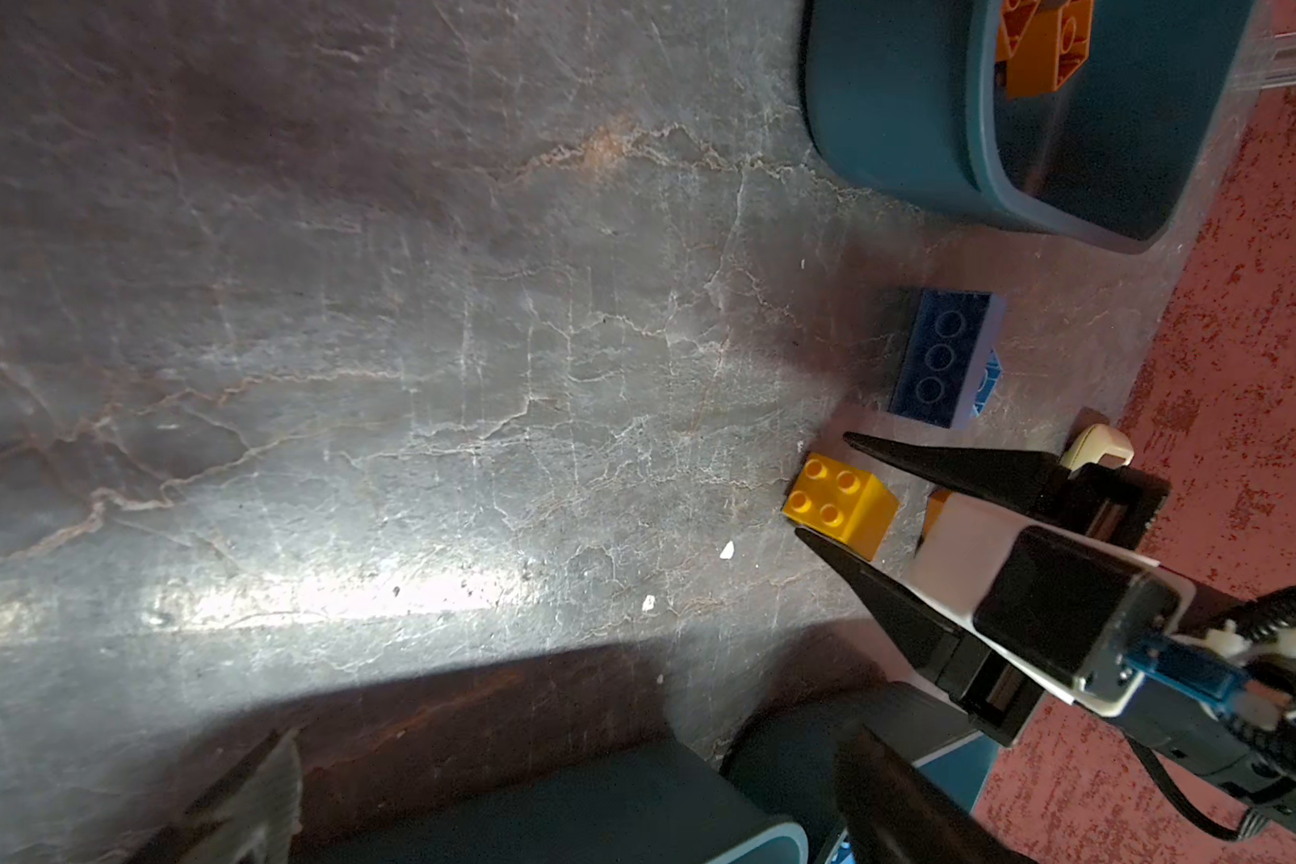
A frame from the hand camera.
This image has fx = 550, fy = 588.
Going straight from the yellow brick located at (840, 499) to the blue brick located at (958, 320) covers 11.5 centimeters.
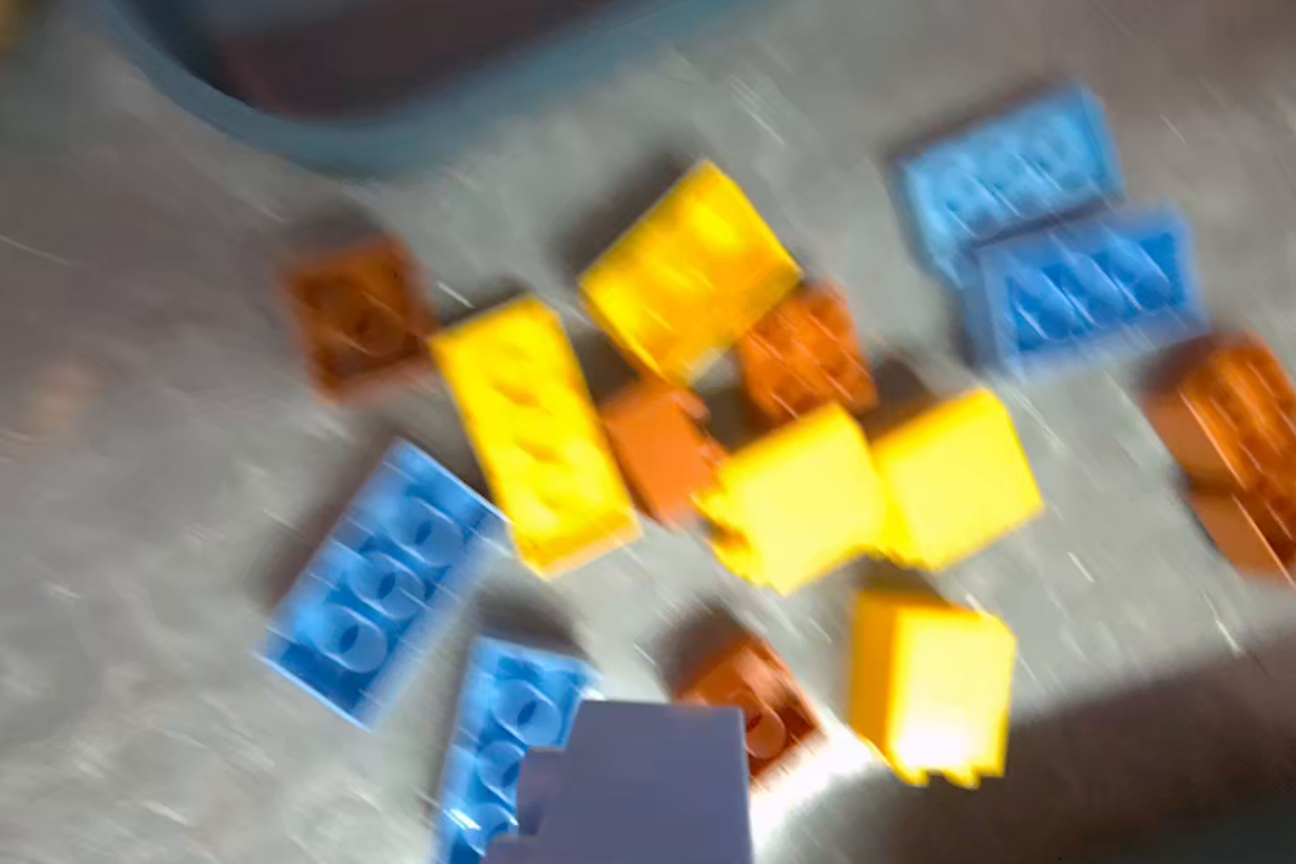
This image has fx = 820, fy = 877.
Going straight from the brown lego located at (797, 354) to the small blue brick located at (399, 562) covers 12.2 centimeters.
